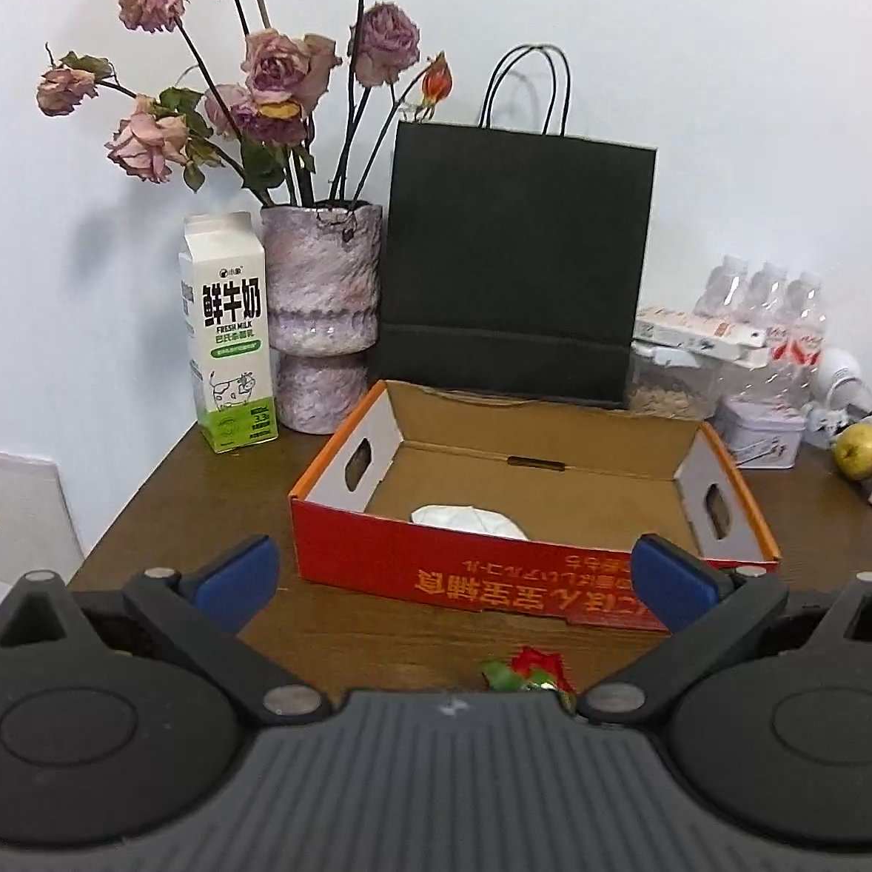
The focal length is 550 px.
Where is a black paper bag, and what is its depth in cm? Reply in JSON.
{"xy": [514, 245], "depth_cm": 51.4}
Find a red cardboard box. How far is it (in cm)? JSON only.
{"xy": [583, 479], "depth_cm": 53.8}
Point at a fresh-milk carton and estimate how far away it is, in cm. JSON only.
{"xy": [221, 262], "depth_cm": 46.8}
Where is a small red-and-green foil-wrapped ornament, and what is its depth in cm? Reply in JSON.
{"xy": [534, 669], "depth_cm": 26.7}
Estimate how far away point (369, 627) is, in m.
0.34
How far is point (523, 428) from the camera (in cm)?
54.9
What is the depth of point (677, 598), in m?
0.11
